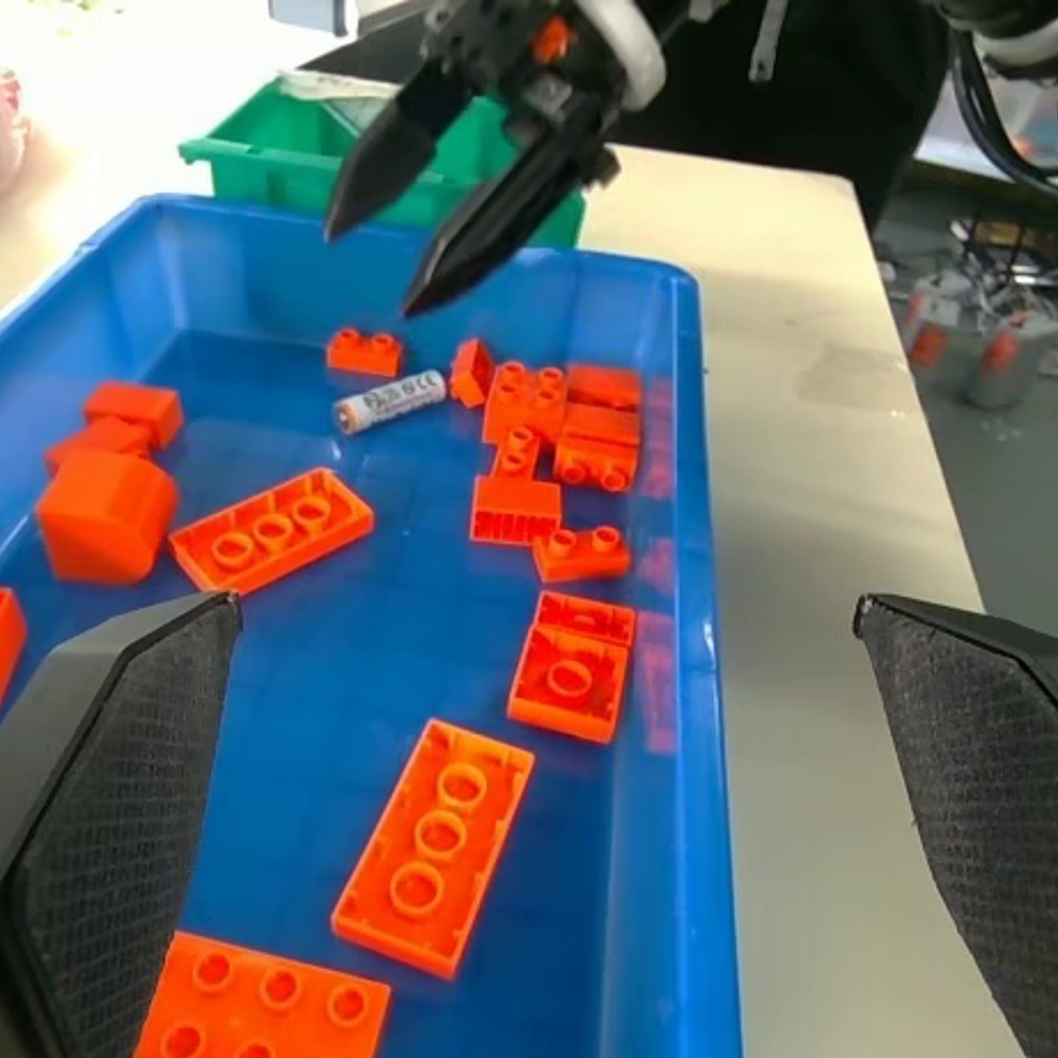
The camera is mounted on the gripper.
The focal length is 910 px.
Let's figure out how wide the orange brick at (409,905) is. Report lengths in centimeters.
2.9
The silver-grey battery at (363,411) is how far from the camera in centimeters?
33.2
Actual length of the orange brick at (409,905), please. Report lengths in centimeters.
5.8
Which is closer to the camera if you compare the orange brick at (409,905) and the green bin?
orange brick
